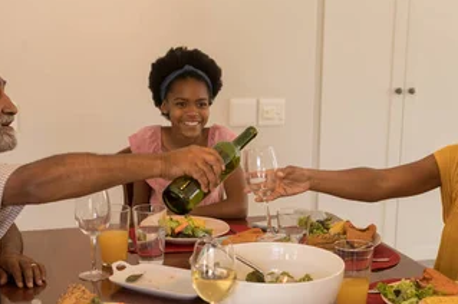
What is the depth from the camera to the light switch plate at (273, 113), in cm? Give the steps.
Edge pixels: (271, 97), (271, 126)
True size across the line of sight: about 14.7 cm
Size in the image = 126 - 97 = 29 px
Focal length: about 730 px
Distance from the camera = focal length * true size / size in the image = 730 * 14.7 / 29 = 370.0 cm
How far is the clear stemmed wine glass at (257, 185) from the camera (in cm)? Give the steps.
Edge pixels: (267, 145), (267, 231)
True size across the line of sight: about 22.3 cm
Size in the image = 231 - 145 = 86 px
Distance from the camera = focal length * true size / size in the image = 730 * 22.3 / 86 = 189.3 cm
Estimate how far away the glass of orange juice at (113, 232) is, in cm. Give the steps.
Edge pixels: (115, 205), (109, 266)
True size across the line of sight: about 16.1 cm
Size in the image = sqrt((115 - 109)^2 + (266 - 205)^2) = 61 px
Distance from the camera = focal length * true size / size in the image = 730 * 16.1 / 61 = 192.7 cm
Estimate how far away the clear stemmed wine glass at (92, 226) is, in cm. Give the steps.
Edge pixels: (92, 194), (92, 282)
True size across the line of sight: about 22.0 cm
Size in the image = 282 - 194 = 88 px
Distance from the camera = focal length * true size / size in the image = 730 * 22.0 / 88 = 182.5 cm
